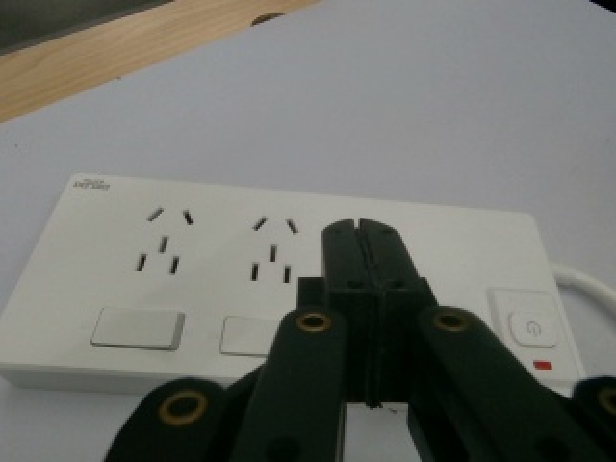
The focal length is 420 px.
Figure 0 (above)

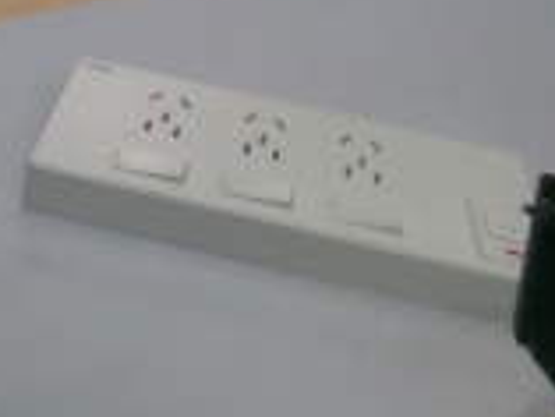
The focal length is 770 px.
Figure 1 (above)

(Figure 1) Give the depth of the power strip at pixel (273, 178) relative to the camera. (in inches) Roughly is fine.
13 in.
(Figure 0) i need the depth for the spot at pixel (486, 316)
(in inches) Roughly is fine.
6 in.
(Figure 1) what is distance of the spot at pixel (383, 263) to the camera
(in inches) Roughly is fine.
13 in.
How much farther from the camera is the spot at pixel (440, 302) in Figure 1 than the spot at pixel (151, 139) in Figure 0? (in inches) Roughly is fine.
4 in.
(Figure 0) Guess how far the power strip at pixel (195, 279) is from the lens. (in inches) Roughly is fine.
6 in.
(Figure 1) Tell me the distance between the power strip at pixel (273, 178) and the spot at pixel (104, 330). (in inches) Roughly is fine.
4 in.
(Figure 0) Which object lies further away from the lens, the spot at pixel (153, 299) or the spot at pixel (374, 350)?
The spot at pixel (153, 299).
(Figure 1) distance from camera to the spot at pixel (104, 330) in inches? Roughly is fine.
11 in.
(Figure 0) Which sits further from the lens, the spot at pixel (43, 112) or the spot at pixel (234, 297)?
The spot at pixel (43, 112).
